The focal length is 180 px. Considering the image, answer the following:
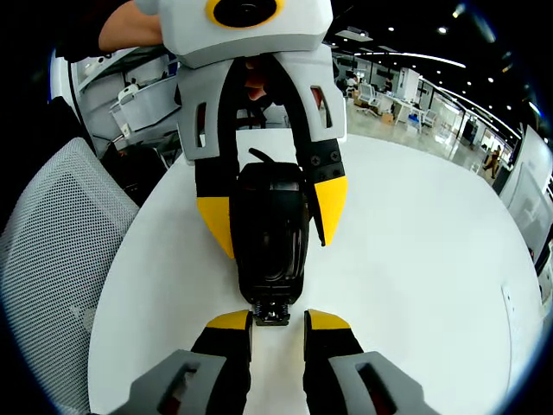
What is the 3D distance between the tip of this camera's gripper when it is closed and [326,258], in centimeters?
6.5

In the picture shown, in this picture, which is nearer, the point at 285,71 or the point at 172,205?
the point at 285,71

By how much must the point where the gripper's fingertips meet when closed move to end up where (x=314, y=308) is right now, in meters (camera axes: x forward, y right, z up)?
(0.009, 0.026, -0.009)

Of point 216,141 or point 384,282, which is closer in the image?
point 216,141

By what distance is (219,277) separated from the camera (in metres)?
0.153

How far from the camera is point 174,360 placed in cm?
4.5

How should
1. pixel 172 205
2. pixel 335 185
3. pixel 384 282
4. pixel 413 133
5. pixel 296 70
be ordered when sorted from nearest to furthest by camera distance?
pixel 296 70 → pixel 335 185 → pixel 384 282 → pixel 172 205 → pixel 413 133

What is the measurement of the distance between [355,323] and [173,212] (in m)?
0.238

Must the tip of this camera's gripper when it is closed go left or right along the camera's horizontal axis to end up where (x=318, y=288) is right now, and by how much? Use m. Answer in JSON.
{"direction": "right", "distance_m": 0.030}

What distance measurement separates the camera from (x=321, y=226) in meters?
0.119

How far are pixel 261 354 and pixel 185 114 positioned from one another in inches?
6.61

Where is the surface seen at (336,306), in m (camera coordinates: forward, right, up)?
(0.134, 0.048, -0.071)

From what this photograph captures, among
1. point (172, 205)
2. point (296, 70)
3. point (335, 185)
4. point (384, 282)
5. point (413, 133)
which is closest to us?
point (296, 70)

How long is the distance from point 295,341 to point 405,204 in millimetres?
243

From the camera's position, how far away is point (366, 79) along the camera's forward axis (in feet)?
11.417

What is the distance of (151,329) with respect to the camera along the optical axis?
10.8cm

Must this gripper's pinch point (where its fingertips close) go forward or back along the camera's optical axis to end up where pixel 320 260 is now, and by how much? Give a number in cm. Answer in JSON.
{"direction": "forward", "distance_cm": 4.3}

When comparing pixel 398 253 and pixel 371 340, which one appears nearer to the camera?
pixel 371 340

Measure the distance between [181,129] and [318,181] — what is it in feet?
0.294

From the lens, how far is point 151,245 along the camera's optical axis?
0.172 metres

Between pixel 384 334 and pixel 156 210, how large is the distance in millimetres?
296

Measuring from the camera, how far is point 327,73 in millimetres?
77

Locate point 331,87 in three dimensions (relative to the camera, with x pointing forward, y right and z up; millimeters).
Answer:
(82, 30, 76)

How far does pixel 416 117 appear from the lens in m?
2.972

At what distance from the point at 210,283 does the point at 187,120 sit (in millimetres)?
131

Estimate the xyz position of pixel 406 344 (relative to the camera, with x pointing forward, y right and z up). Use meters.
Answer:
(0.099, 0.109, -0.105)

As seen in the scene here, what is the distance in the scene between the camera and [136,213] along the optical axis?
22.3cm
